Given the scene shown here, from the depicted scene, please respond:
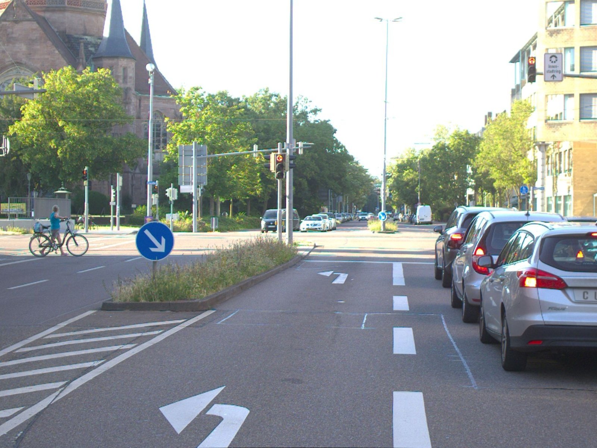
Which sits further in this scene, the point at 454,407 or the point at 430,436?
the point at 454,407

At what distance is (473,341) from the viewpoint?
51.7 feet

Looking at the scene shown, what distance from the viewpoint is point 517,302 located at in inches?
496

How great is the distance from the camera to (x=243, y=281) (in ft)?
76.6

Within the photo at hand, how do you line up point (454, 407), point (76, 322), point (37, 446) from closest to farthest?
1. point (37, 446)
2. point (454, 407)
3. point (76, 322)

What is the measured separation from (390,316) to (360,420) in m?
9.62

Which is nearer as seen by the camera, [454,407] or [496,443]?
[496,443]

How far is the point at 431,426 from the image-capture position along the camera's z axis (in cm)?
944

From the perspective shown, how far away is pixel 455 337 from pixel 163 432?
789 cm

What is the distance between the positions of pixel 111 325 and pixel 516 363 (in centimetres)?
637

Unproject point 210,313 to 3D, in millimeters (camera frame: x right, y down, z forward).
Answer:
(-1290, 1306, 18802)

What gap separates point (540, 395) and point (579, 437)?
2151 mm

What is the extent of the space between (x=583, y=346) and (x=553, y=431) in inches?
93.0

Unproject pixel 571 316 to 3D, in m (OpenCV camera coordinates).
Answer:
(2.49, 0.84, 11.72)

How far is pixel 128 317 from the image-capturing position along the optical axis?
59.5ft

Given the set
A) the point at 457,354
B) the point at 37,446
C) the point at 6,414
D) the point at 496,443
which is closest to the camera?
the point at 37,446

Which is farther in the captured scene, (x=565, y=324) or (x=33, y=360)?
(x=33, y=360)

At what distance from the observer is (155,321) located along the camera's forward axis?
17458 millimetres

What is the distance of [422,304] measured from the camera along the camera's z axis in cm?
2147

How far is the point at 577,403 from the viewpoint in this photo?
10.9 meters

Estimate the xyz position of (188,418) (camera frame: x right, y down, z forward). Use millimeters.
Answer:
(-814, 1426, 9432)

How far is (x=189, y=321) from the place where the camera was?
1741 cm

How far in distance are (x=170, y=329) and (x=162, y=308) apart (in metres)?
2.60
